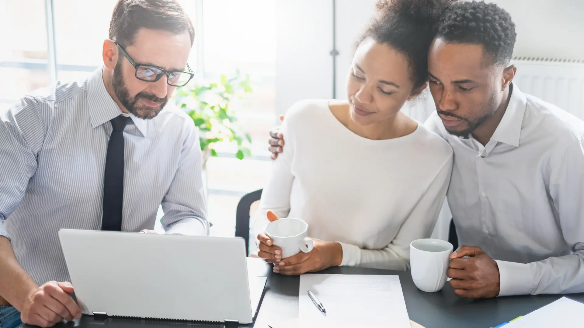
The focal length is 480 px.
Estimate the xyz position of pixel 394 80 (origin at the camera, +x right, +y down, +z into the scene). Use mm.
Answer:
(282, -232, 1333)

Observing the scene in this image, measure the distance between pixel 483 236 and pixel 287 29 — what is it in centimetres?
149

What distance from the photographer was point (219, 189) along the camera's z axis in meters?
3.54

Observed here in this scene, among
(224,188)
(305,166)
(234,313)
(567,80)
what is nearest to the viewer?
(234,313)

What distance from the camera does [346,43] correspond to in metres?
2.40

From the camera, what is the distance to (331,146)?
1.53 metres

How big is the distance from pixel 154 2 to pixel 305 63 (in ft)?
3.91

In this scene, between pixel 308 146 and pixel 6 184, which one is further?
pixel 308 146

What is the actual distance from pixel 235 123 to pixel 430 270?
1989 mm

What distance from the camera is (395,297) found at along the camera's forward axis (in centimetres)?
104

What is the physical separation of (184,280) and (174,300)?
0.06 m

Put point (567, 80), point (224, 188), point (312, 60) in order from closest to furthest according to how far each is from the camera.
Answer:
1. point (567, 80)
2. point (312, 60)
3. point (224, 188)

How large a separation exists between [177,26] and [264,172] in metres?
2.54

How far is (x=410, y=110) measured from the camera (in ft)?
7.55

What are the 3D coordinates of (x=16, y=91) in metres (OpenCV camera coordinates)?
(-2.11, -0.56, 3.72)

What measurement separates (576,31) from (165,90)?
68.9 inches

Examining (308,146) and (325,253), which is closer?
(325,253)

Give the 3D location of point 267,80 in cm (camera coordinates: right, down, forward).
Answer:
(-17, -57, 328)

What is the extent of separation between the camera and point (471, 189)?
1412mm

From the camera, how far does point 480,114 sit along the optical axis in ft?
4.20

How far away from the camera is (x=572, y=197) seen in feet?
4.04

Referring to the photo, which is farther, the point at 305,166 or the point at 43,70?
the point at 43,70

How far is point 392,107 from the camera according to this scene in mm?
1383
